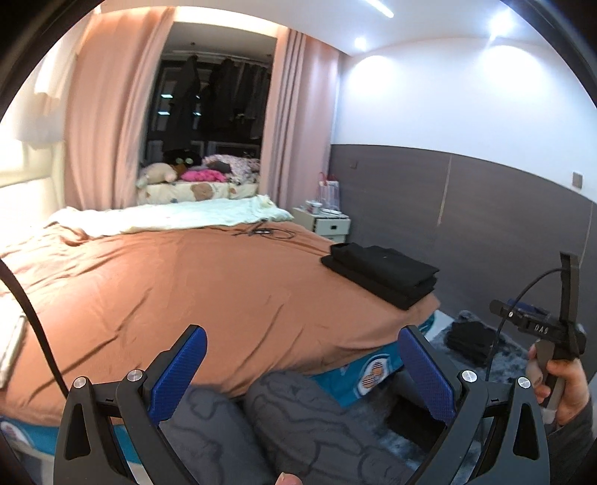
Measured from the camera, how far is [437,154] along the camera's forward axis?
1.34 meters

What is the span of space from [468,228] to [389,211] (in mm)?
682

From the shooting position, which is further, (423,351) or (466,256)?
(466,256)

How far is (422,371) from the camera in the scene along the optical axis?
8.2 centimetres

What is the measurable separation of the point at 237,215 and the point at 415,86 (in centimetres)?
173.1

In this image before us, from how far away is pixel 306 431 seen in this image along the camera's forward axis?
9.94 inches

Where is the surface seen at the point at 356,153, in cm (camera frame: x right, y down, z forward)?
(50.3, -94.8, 193.4)

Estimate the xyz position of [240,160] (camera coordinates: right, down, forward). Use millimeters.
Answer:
(-582, -915, 1996)

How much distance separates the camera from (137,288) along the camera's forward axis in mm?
565

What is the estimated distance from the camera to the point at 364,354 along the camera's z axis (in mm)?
551

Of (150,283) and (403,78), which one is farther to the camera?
(403,78)

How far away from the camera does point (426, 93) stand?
4.108ft

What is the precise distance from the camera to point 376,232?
190.9 centimetres

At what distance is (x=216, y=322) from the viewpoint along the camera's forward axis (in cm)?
50.2

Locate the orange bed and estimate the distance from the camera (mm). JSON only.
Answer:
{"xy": [194, 290], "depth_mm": 618}

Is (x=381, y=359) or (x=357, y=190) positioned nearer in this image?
(x=381, y=359)

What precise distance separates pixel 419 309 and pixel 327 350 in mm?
380

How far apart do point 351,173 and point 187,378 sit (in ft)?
7.11
